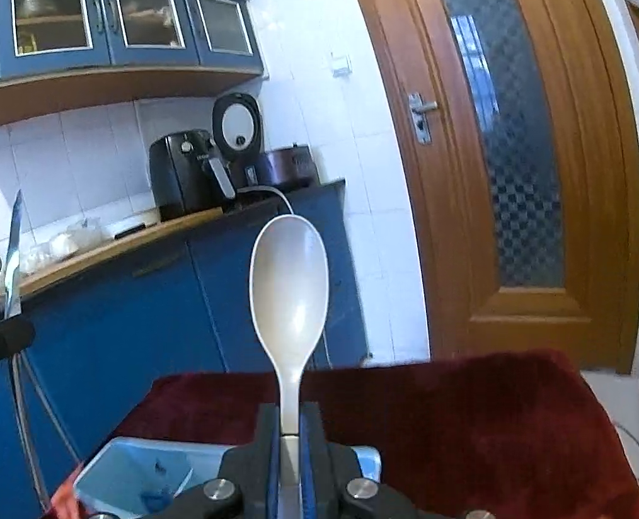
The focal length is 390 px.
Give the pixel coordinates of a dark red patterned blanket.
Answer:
(474, 420)

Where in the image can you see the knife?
(12, 257)

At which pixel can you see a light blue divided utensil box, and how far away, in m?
(139, 478), 0.228 m

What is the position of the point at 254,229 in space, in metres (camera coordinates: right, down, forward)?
(-0.185, -0.088, 1.111)

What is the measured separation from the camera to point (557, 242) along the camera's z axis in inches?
44.93

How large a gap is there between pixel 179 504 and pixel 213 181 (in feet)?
3.872

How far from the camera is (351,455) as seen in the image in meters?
0.090

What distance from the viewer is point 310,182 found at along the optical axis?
1465 mm

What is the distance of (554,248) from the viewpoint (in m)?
1.150

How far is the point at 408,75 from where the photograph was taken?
122.0 cm

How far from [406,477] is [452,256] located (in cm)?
115.6

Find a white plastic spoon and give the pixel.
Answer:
(290, 289)

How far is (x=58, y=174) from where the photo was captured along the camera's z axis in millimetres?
1050

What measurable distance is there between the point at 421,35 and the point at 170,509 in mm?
1420

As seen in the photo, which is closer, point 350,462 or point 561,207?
point 350,462

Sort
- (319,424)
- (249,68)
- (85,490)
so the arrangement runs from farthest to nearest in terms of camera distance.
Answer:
(249,68)
(85,490)
(319,424)

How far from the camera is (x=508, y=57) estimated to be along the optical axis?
1034 mm

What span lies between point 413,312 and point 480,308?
11.30 inches

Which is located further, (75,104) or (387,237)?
(387,237)

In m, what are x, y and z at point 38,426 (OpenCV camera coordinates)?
(-0.536, 0.302, 0.541)

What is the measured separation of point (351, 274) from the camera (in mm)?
1575
